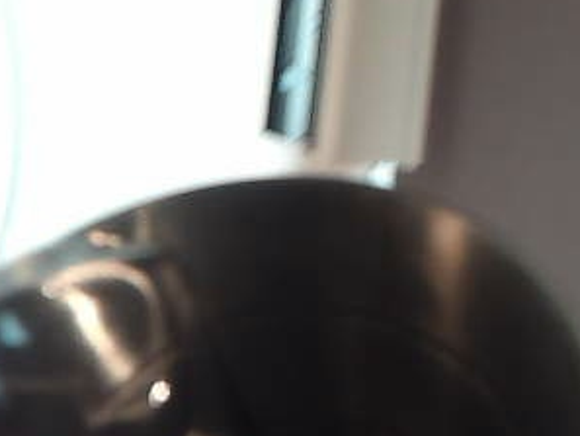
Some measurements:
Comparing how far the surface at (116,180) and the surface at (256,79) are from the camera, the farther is the surface at (256,79).
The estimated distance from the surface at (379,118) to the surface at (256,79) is 101 millimetres.
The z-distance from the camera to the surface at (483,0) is 551 millimetres.
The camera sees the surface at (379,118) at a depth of 547 millimetres.
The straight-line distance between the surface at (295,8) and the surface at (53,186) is 202 millimetres.
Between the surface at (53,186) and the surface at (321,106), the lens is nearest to the surface at (53,186).
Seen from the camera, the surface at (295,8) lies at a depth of 505 millimetres.
